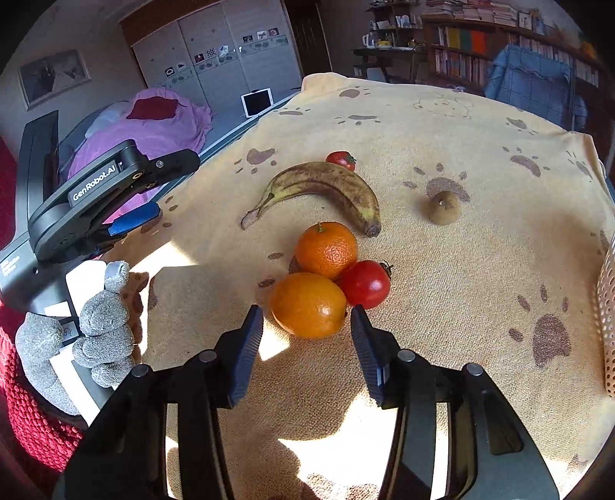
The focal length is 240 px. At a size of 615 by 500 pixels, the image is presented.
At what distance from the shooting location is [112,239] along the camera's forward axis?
0.171 metres

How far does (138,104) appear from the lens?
137.0cm

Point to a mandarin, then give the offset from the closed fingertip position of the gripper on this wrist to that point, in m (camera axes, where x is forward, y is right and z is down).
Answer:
(326, 249), offset (0.014, 0.012, -0.038)

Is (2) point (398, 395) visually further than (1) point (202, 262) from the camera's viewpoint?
No

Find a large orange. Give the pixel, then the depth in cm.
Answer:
(308, 305), 12.2 cm

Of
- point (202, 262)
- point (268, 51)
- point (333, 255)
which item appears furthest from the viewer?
point (268, 51)

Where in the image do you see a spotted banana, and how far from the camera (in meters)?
[327, 189], 0.195 meters

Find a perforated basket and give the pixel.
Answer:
(607,308)

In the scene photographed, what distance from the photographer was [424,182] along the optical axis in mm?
198

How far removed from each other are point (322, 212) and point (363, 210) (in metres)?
0.046

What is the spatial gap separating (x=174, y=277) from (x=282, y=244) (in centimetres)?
10.7

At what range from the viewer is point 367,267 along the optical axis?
13.3 cm

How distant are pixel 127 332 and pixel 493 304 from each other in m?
0.253

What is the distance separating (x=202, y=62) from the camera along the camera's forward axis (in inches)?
95.72

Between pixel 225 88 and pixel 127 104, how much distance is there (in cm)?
177.1

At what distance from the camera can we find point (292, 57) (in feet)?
8.736

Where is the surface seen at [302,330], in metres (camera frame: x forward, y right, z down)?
(0.122, -0.001, 0.042)

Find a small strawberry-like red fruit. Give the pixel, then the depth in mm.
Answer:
[341,160], 212 mm

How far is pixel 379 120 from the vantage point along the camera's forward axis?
0.279m

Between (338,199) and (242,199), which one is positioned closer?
(338,199)

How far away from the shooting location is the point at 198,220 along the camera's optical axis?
0.242 metres

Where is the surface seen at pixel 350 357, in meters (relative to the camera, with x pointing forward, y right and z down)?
(0.127, 0.027, 0.061)

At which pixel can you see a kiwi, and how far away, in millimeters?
(445, 208), 152 millimeters
